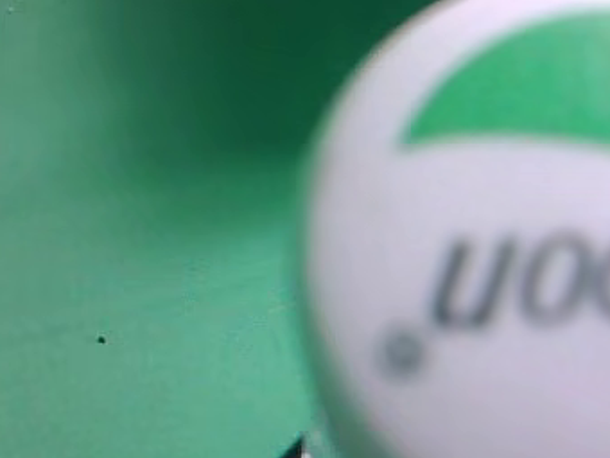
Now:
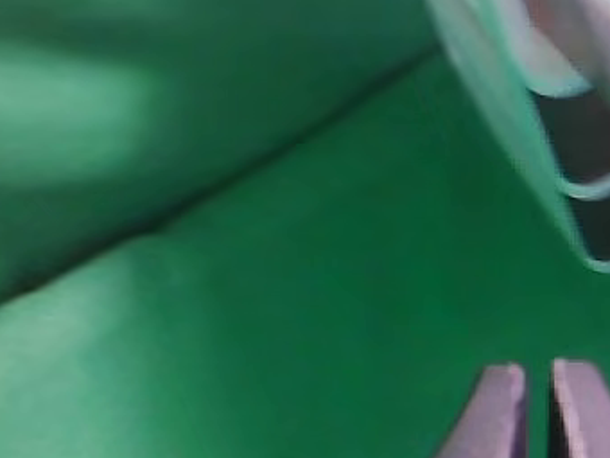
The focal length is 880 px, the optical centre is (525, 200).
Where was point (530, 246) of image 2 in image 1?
out of view
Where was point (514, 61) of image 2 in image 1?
out of view
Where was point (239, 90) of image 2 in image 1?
out of view
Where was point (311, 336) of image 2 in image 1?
out of view
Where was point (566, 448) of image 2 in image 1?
on the gripper
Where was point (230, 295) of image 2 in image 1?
out of view
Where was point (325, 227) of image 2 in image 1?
out of view
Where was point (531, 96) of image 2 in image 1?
out of view
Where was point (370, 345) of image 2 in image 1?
out of view
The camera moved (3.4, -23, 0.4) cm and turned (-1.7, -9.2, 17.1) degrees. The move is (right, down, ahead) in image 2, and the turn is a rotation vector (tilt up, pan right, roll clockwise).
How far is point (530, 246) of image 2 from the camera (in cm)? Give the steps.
Match in image 1: out of view, so can't triangulate
Depth by eye ≈ 57.9 cm
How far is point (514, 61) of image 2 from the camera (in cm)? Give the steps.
Match in image 1: out of view, so can't triangulate
Depth by eye ≈ 39.7 cm
